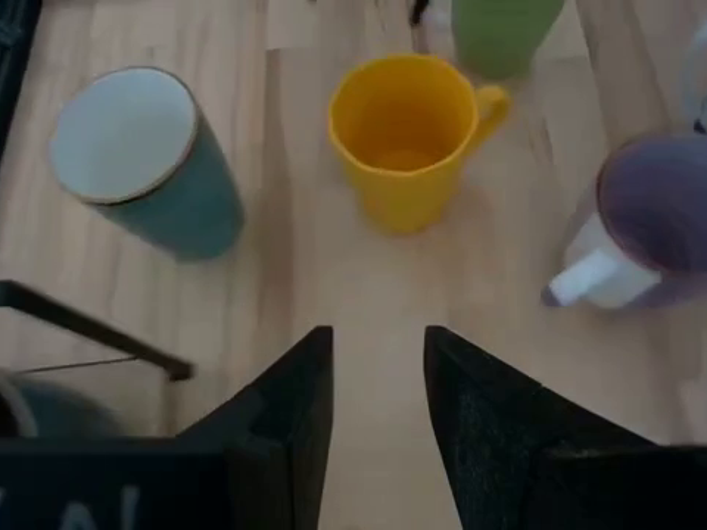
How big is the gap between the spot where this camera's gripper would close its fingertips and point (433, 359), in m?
0.014

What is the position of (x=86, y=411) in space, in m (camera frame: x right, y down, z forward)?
(-0.130, 0.071, 0.226)

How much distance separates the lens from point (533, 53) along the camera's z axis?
0.389 metres

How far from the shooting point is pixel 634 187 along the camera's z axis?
0.281 m

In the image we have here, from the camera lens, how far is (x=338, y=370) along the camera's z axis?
1.088 feet

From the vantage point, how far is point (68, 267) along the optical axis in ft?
1.255

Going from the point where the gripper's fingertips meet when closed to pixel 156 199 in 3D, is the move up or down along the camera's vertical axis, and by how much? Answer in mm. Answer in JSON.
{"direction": "up", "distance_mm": 58}

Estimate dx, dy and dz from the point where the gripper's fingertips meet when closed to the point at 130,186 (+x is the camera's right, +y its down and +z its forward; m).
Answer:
(-0.131, -0.064, 0.151)

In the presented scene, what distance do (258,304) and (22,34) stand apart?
393mm

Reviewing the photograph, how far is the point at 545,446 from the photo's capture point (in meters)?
0.059

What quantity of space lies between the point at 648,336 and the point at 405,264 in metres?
0.170

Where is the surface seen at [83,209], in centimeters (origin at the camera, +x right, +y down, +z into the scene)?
(-23.1, -4.7, 40.2)

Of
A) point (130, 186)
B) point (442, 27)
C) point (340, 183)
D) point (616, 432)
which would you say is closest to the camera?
point (616, 432)

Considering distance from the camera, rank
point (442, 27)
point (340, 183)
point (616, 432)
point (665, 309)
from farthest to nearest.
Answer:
point (442, 27)
point (340, 183)
point (665, 309)
point (616, 432)

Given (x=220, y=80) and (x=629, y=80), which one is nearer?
(x=629, y=80)

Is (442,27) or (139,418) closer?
(139,418)

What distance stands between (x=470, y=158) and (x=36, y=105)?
413mm

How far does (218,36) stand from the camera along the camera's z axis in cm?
46.2

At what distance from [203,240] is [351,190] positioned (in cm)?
12.1

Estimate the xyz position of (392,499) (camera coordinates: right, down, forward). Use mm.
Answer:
(25, 148, 299)

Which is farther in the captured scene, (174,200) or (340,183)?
(340,183)

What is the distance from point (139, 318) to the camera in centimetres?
35.9

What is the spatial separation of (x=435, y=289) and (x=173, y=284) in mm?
200

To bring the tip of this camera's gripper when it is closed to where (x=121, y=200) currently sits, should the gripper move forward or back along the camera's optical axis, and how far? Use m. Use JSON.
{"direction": "forward", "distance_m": 0.150}

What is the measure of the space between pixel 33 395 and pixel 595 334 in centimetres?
32.4

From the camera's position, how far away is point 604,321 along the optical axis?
326 mm

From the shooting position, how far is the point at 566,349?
0.322 m
